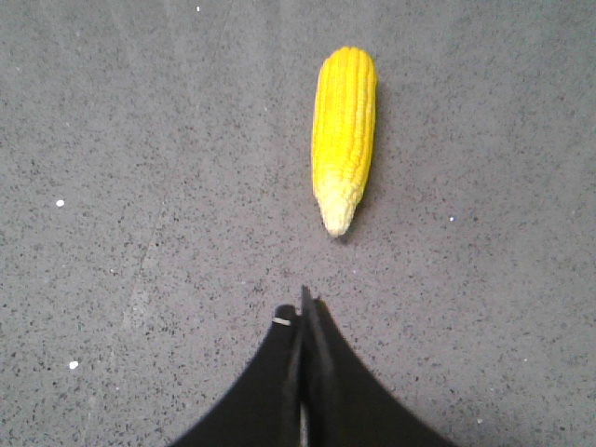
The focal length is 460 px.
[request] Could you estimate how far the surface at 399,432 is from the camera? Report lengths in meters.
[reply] 0.063
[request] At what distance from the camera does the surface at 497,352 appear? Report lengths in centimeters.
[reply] 28.1
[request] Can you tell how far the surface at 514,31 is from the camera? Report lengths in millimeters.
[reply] 486
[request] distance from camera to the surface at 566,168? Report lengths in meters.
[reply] 0.370
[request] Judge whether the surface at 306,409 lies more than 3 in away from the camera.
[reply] yes
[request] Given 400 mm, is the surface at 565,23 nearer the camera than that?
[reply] no
